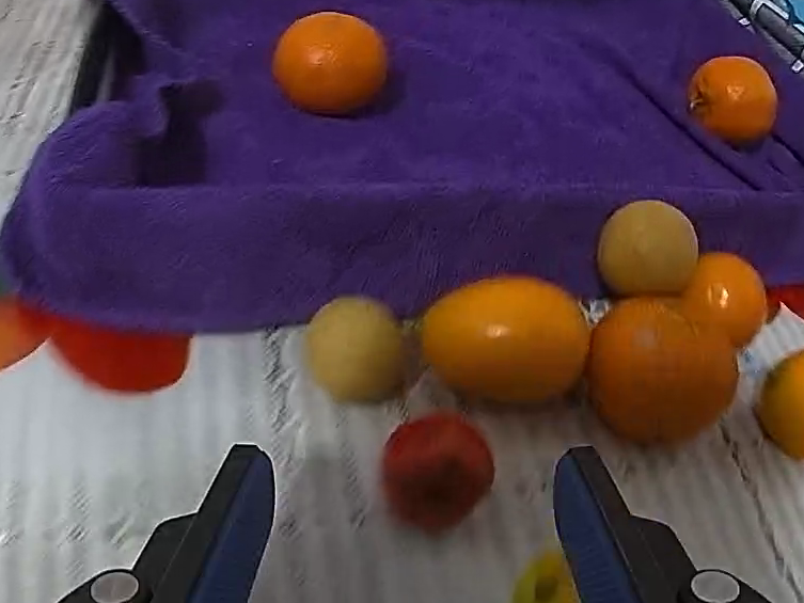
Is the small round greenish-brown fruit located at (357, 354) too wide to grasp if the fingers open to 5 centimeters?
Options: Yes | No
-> No
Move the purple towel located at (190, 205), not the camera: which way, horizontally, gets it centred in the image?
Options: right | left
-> right
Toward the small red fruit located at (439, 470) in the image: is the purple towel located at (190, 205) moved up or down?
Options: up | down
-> down
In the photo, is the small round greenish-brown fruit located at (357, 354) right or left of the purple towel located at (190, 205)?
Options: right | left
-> right
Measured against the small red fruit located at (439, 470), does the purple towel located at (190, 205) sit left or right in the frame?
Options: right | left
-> left
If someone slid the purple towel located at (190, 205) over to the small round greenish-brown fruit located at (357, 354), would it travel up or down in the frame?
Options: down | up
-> down
